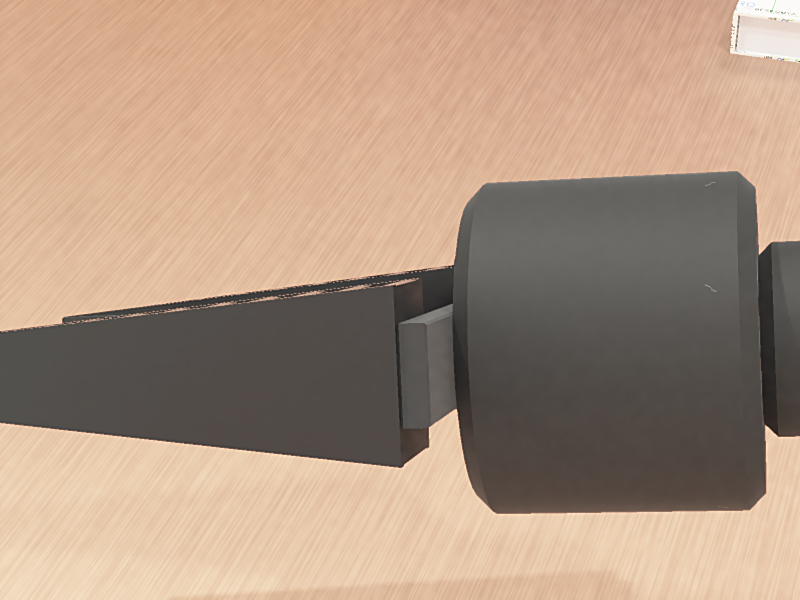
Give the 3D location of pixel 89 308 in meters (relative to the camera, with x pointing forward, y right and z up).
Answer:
(0.642, -0.103, -0.003)

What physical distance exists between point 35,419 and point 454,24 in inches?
17.65

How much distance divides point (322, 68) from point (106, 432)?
15.94 inches

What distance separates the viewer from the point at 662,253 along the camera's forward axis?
39.9 cm

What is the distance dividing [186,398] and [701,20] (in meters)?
0.487

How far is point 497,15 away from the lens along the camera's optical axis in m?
0.834

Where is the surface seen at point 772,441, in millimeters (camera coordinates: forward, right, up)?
(581, 112, -42)

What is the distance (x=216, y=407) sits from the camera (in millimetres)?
395

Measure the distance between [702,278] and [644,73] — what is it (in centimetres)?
40.4

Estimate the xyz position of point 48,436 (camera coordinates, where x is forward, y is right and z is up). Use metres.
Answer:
(0.583, -0.106, -0.041)

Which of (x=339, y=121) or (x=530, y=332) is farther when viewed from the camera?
(x=339, y=121)

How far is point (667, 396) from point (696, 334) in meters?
0.014

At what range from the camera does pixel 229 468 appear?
570 mm

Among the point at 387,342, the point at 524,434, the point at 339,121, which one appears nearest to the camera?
the point at 387,342

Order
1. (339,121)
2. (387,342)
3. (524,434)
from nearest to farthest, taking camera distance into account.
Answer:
(387,342), (524,434), (339,121)

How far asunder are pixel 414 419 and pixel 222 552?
0.175 m

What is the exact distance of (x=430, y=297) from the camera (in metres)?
0.474

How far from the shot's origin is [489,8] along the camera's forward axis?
0.840 m

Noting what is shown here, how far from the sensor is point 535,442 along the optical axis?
40.4 centimetres

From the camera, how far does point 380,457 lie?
1.245 ft

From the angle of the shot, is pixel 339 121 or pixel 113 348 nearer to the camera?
pixel 113 348

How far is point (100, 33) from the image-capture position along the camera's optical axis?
2.688 feet
